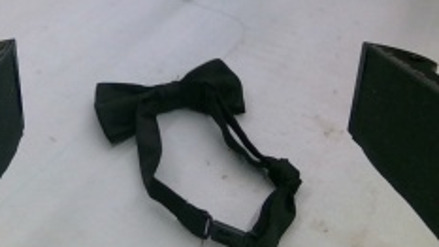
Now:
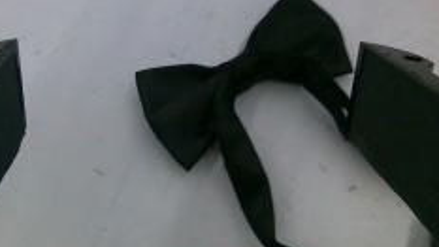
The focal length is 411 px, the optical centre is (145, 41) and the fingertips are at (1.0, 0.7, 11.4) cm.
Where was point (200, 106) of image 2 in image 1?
[130, 106]
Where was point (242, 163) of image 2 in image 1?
[148, 144]
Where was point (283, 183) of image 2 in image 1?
[176, 165]
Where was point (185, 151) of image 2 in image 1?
[113, 129]
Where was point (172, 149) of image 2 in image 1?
[104, 127]
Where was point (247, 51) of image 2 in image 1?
[174, 82]
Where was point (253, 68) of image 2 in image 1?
[175, 93]
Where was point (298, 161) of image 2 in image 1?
[191, 156]
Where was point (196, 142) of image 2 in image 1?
[122, 127]
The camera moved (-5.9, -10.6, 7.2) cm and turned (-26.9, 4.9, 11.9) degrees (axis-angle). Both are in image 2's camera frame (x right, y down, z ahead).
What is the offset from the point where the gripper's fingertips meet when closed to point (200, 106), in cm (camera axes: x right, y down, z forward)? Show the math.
Match in image 1: (130, 106)
Lens distortion: small
Without the rotation = (130, 106) rotated by (26.9, -4.9, -11.9) degrees = (86, -85)
Parallax in y = -85 - 106 = -191 px
Pixels from centre = -85 - 41 = -126 px
Depth = (focal length · move down - pixels from centre · move ahead) / parallax = (411 · (-10.6) - (-126) · 7.2) / (-191) = (-4356.6 - (-907.2)) / (-191) = -3449.4 / (-191) = 18.1 cm
Right of the camera = (x - centre x) · depth / focal length = (200 - 145) · 18.1 / 411 = 2.4 cm
Down from the camera = (y - centre y) · depth / focal length = (106 - 41) · 18.1 / 411 = 2.9 cm
Offset = (right, down, depth) - fingertips = (2.4, 2.9, 18.1) - (1.0, 0.7, 11.4) = (1.4, 2.2, 6.7) cm
Between the fingers? no
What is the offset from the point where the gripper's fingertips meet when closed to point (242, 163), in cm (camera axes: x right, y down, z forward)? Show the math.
Match in image 1: (148, 144)
Lens distortion: small
Without the rotation = (148, 144) rotated by (26.9, -4.9, -11.9) degrees = (113, -50)
Parallax in y = -50 - 163 = -213 px
Pixels from centre = -50 - 41 = -91 px
Depth = (focal length · move down - pixels from centre · move ahead) / parallax = (411 · (-10.6) - (-91) · 7.2) / (-213) = (-4356.6 - (-655.2)) / (-213) = -3701.4 / (-213) = 17.4 cm
Right of the camera = (x - centre x) · depth / focal length = (242 - 145) · 17.4 / 411 = 4.1 cm
Down from the camera = (y - centre y) · depth / focal length = (163 - 41) · 17.4 / 411 = 5.2 cm
Offset = (right, down, depth) - fingertips = (4.1, 5.2, 17.4) - (1.0, 0.7, 11.4) = (3.1, 4.5, 6.0) cm
Between the fingers? no
